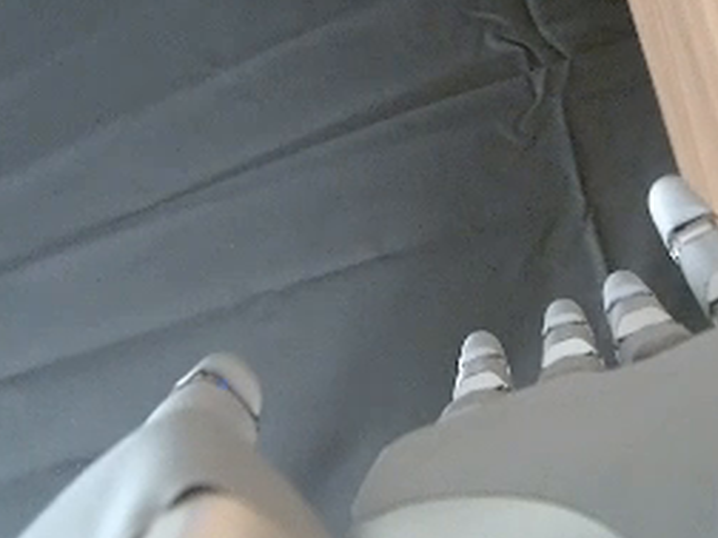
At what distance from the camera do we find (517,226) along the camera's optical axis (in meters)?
0.496

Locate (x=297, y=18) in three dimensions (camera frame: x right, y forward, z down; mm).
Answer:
(-49, 555, -201)

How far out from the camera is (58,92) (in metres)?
0.623

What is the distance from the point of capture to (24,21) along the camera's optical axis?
0.638m

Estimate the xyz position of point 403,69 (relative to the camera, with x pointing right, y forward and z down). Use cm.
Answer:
(4.0, 52.5, -15.5)

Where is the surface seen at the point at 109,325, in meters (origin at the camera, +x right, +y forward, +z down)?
(-0.207, 0.599, 0.042)

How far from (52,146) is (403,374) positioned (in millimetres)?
370

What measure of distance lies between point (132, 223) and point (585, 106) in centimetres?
39.9

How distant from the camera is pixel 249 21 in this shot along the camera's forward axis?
568mm

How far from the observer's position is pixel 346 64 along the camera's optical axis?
21.28 inches

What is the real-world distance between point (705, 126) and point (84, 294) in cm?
52.0

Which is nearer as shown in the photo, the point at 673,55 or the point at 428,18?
the point at 673,55

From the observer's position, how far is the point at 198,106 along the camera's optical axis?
1.902ft

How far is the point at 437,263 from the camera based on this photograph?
1.690 feet

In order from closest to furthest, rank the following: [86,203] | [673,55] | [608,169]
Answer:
[673,55]
[608,169]
[86,203]

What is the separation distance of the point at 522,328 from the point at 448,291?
66 millimetres

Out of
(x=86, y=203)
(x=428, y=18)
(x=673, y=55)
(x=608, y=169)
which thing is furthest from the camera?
(x=86, y=203)

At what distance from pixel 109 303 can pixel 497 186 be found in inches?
13.69

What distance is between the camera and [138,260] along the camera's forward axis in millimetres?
593

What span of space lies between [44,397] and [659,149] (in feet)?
1.823

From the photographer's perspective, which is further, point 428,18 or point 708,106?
point 428,18

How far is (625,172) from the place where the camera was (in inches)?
18.55
